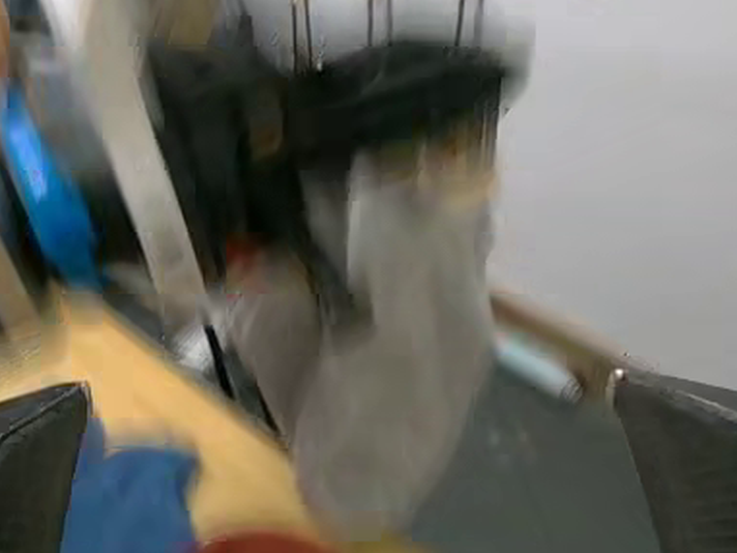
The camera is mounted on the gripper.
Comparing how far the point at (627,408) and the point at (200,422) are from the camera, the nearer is the point at (627,408).
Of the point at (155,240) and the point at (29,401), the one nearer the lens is the point at (29,401).
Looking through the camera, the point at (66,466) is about 0.091 metres away.
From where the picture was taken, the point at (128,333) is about 0.439 metres away.
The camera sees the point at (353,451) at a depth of 0.290 metres.
